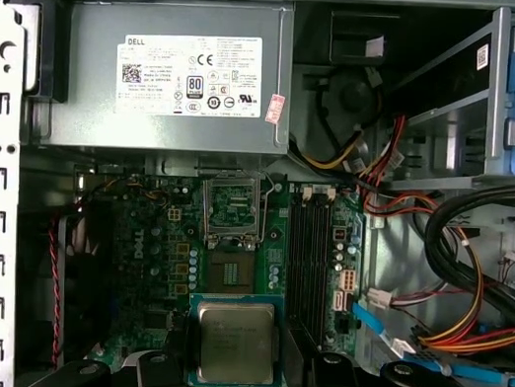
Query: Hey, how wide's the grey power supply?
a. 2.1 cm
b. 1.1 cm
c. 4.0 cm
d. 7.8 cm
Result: d.
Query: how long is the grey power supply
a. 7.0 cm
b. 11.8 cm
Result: b.
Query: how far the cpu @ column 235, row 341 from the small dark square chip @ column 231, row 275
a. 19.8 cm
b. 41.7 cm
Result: a.
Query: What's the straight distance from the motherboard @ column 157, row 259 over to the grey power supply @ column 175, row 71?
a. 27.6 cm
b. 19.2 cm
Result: b.
